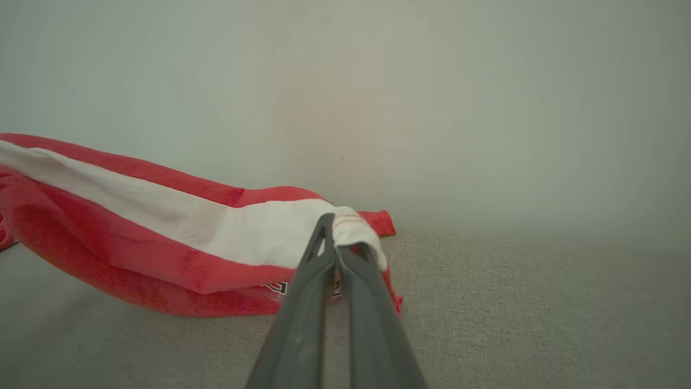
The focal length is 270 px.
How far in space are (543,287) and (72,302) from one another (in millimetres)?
425

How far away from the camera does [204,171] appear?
526 mm

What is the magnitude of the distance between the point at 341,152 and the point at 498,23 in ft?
0.798

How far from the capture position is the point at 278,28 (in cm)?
35.4

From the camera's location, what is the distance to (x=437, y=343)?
0.171 m

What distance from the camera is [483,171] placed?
1.207 feet

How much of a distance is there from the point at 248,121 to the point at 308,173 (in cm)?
12.7

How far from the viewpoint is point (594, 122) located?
0.986 feet

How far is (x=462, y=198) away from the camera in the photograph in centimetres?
39.6

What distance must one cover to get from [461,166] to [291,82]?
0.872 ft

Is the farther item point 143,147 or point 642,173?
point 143,147

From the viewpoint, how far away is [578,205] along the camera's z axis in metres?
0.351

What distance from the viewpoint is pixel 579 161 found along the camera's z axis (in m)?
0.325

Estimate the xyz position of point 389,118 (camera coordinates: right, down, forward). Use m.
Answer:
(0.061, -0.103, 0.371)

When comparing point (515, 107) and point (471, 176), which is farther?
point (471, 176)

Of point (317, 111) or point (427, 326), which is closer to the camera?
point (427, 326)

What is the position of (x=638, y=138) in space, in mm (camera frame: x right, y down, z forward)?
(339, -66, 294)

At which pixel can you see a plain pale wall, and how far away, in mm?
(380,94), 359 mm
